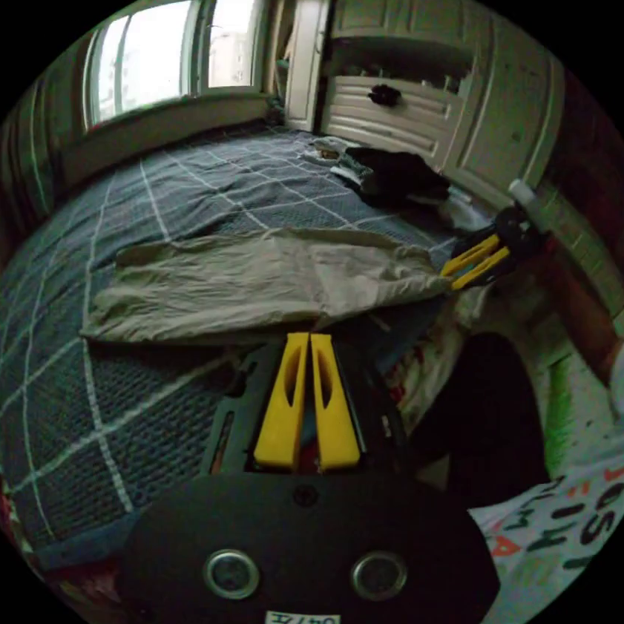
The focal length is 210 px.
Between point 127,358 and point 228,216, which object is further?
point 228,216

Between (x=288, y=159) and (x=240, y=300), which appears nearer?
(x=240, y=300)

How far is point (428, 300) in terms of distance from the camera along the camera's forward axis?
1.232ft

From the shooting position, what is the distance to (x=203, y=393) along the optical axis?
215 mm

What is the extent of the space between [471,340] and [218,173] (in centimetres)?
107.0

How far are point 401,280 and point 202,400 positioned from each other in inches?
14.37

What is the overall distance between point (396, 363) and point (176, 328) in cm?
31.2

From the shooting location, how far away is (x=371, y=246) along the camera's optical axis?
434 mm

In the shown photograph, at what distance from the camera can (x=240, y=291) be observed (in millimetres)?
308

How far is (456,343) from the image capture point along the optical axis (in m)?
0.349

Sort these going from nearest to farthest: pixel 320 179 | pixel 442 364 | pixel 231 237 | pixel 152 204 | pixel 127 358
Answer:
1. pixel 127 358
2. pixel 442 364
3. pixel 231 237
4. pixel 152 204
5. pixel 320 179

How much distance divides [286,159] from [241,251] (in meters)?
0.850

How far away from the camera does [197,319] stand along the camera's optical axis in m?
0.259

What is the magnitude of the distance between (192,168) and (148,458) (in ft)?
3.873

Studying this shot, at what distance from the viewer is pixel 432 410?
26.6 centimetres

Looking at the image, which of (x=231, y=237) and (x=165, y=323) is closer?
(x=165, y=323)

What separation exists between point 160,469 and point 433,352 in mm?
426

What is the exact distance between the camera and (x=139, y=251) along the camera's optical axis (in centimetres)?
33.8

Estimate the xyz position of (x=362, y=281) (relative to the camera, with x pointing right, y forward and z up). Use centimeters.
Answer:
(8.4, 34.4, 5.2)

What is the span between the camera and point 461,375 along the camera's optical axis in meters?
0.303

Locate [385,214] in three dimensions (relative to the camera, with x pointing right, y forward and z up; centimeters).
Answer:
(23.6, 62.1, 31.9)

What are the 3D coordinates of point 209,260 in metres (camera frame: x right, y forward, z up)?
(-0.186, 0.353, 0.097)

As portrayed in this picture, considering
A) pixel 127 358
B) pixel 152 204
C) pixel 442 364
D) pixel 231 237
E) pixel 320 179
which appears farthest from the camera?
pixel 320 179
